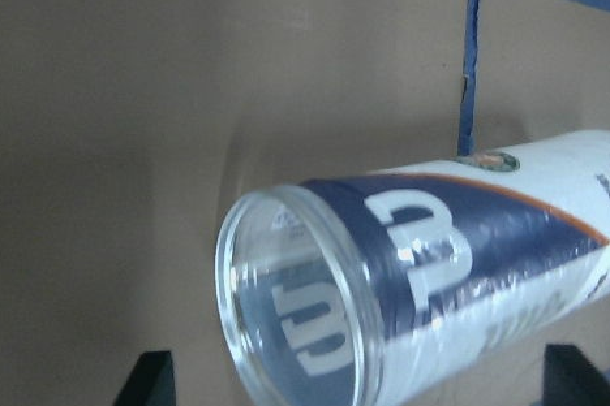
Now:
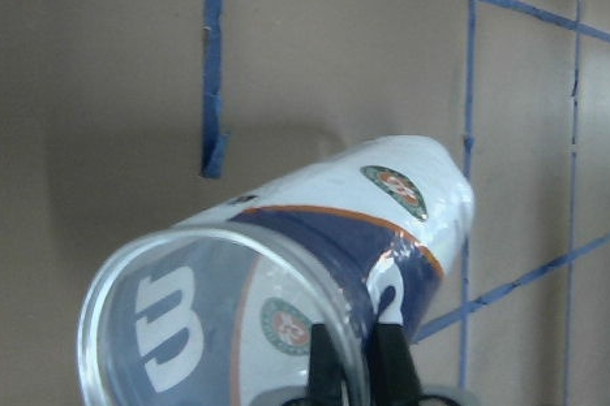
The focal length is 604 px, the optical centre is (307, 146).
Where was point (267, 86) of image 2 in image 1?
[508, 126]
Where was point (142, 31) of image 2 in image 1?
[417, 81]
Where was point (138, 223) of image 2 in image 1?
hidden
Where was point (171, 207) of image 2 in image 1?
hidden
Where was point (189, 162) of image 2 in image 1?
hidden
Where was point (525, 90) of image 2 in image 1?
out of view
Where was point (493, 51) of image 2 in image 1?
out of view
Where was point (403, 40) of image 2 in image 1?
out of view
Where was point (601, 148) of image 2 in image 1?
out of view
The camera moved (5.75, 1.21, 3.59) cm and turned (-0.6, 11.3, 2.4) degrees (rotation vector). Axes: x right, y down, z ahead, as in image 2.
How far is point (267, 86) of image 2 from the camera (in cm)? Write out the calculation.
Match in image 1: (508, 126)
Lens distortion: small
With the camera's turn undone = (508, 126) rotated by (0.6, -11.3, -2.4) degrees = (381, 115)
Parallax in x = 381 − 267 = 114 px
Pixels from centre = 381 − 307 = 74 px
Depth = (focal length × move right − pixels from centre × move ahead) ÷ parallax = (604 × 5.75 − 74 × 3.59) ÷ 114 = (3473 − 265.66) ÷ 114 = 3207.34 ÷ 114 = 28.1 cm
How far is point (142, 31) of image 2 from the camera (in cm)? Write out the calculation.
Match in image 1: (417, 81)
Lens distortion: small
With the camera's turn undone = (417, 81) rotated by (0.6, -11.3, -2.4) degrees = (294, 74)
Parallax in x = 294 − 142 = 152 px
Pixels from centre = 294 − 307 = -13 px
Depth = (focal length × move right − pixels from centre × move ahead) ÷ parallax = (604 × 5.75 − (-13) × 3.59) ÷ 152 = (3473 − (-46.67)) ÷ 152 = 3519.67 ÷ 152 = 23.2 cm
